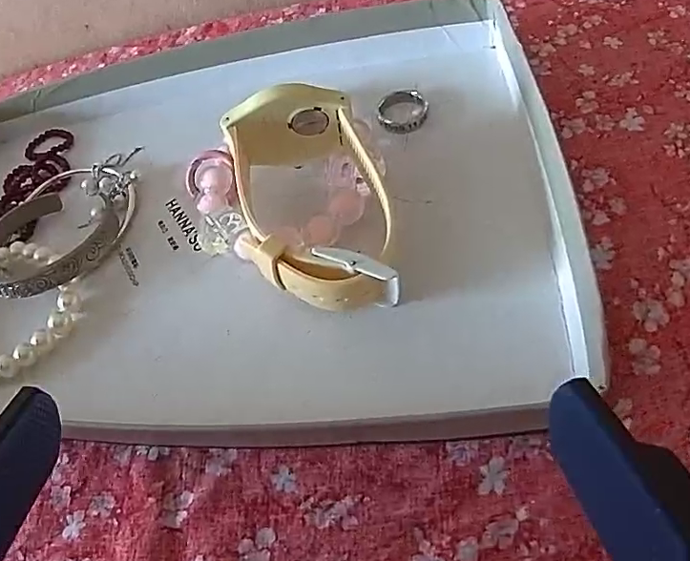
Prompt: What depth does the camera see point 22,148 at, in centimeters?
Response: ~27.9 cm

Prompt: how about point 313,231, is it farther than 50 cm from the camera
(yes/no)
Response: no

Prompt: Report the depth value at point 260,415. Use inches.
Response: ~6.8 in

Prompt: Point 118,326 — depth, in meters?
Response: ~0.202 m

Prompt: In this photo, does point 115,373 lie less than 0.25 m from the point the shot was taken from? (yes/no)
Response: yes

